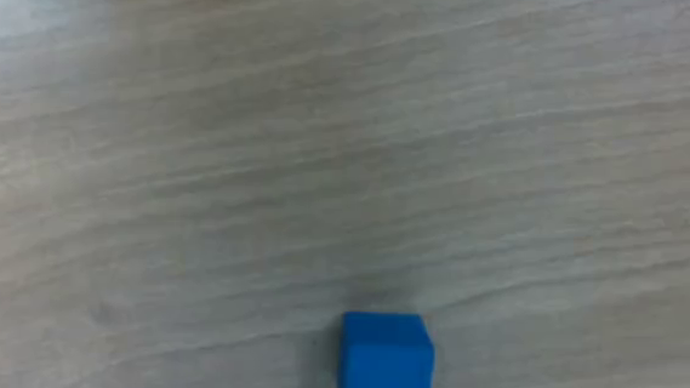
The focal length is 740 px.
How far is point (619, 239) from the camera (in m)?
0.233
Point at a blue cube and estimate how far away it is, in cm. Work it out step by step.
Location: (387, 352)
Edge pixels: (340, 367), (432, 372)
Size in pixels = √((432 - 340)² + (372 - 367)²) = 92 px
Real size ≈ 2.6 cm
Depth = focal length × real size / size in pixels = 740 × 2.6 / 92 = 20.9 cm
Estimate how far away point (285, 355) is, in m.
0.241
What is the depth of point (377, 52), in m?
0.220
